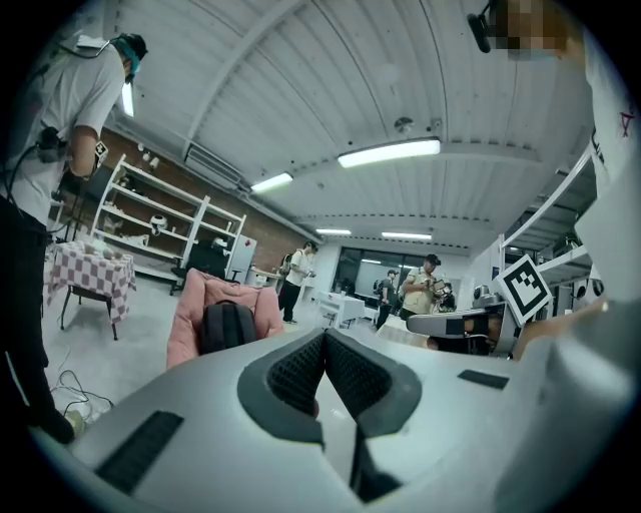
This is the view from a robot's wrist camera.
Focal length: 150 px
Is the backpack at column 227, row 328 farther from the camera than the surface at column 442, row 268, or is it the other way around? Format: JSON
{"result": "surface at column 442, row 268"}
